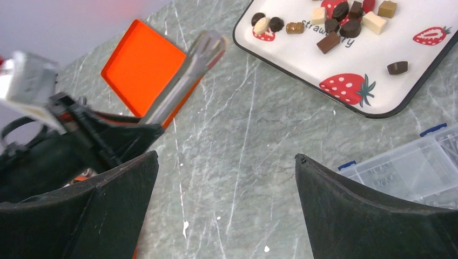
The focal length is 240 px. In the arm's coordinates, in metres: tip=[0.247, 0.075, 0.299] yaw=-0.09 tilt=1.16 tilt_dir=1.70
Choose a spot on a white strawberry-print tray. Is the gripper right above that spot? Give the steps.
White strawberry-print tray: pixel (345, 73)
Going straight down, the gripper lands at: (308, 174)
Error right in the image ≈ 0.076 m
Error up in the image ≈ 0.169 m
Image right, in the arm's axes = (cos(yaw), sin(yaw)) = (cos(-0.09), sin(-0.09)) = (0.996, -0.090)
Image up, in the arm's axes = (-sin(yaw), cos(yaw)) = (0.090, 0.996)
Move = error right × image right + error up × image up = 0.076 × (0.996, -0.090) + 0.169 × (0.090, 0.996) = (0.091, 0.161) m
New position = tip + move = (0.247, 0.075) + (0.091, 0.161) = (0.338, 0.236) m
Length of the move = √(0.091² + 0.161²) = 0.185 m
Lined up (within 0.02 m)? 0.185 ≥ 0.02, so no
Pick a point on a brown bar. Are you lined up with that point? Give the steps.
Brown bar: pixel (331, 40)
Going straight down, the gripper lands at: (308, 174)
Error right in the image ≈ 0.060 m
Error up in the image ≈ 0.227 m
Image right, in the arm's axes = (cos(yaw), sin(yaw)) = (cos(-0.09), sin(-0.09)) = (0.996, -0.090)
Image up, in the arm's axes = (-sin(yaw), cos(yaw)) = (0.090, 0.996)
Move = error right × image right + error up × image up = 0.060 × (0.996, -0.090) + 0.227 × (0.090, 0.996) = (0.080, 0.221) m
New position = tip + move = (0.247, 0.075) + (0.080, 0.221) = (0.327, 0.296) m
Length of the move = √(0.080² + 0.221²) = 0.235 m
Lined up (within 0.02 m)? 0.235 ≥ 0.02, so no
